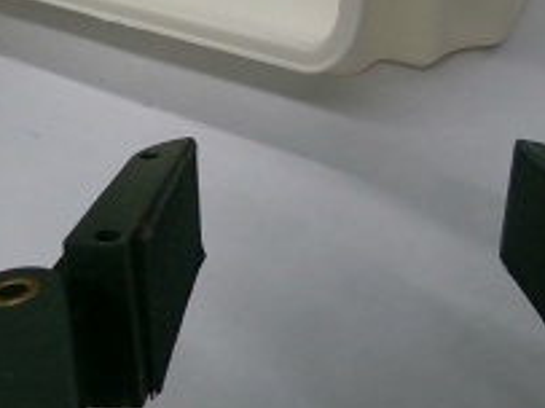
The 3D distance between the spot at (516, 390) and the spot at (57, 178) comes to 12.5 centimetres.
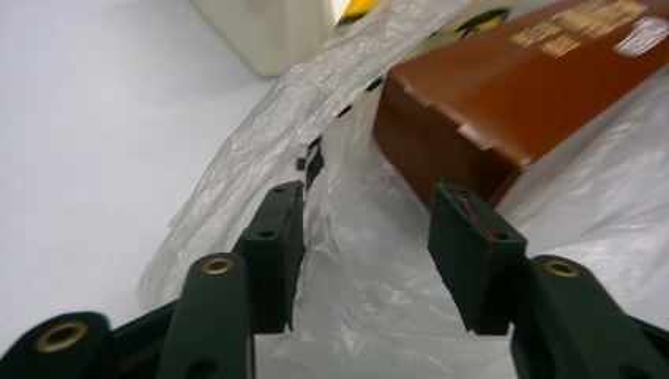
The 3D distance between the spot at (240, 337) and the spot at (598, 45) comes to 16.3 centimetres.
